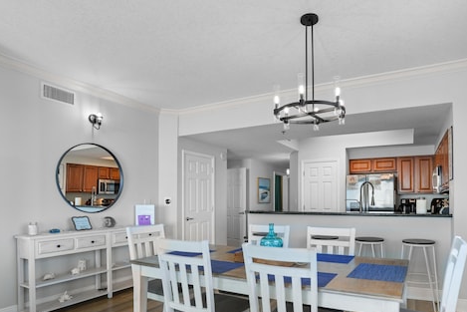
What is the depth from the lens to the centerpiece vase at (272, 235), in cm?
237.9
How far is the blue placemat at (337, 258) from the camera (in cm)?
253.9
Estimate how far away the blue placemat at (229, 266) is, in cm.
233.0
